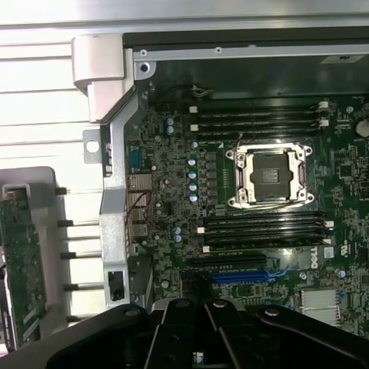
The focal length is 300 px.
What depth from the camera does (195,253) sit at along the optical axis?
1.158 feet

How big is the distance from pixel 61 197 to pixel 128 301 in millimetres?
208

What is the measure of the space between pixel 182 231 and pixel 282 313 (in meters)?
0.254

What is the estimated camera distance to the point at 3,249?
28.1 cm

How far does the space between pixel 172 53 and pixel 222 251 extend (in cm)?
22.5

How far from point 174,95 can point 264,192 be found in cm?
15.0

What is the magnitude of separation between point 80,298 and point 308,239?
28.5 centimetres

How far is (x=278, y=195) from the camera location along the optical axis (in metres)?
0.354

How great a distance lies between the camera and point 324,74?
0.265 metres

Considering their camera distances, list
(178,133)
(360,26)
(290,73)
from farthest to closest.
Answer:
(178,133)
(290,73)
(360,26)

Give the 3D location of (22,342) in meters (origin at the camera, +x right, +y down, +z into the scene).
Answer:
(-0.161, 0.157, 0.294)

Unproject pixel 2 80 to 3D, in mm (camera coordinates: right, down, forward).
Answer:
(-219, -125, 360)

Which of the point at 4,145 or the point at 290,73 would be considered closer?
the point at 290,73

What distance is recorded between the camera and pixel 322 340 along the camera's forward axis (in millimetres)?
84

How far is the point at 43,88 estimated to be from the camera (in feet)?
1.186

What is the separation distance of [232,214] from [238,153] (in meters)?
0.072

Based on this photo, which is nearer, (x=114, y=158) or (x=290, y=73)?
(x=114, y=158)

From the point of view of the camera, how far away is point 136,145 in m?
0.348

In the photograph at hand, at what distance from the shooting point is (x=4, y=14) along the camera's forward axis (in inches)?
14.09

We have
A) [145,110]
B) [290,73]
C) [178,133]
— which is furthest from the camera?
[178,133]

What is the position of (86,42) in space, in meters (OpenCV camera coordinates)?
(-0.064, -0.093, 0.198)

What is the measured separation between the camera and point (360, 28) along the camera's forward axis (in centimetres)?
20.7
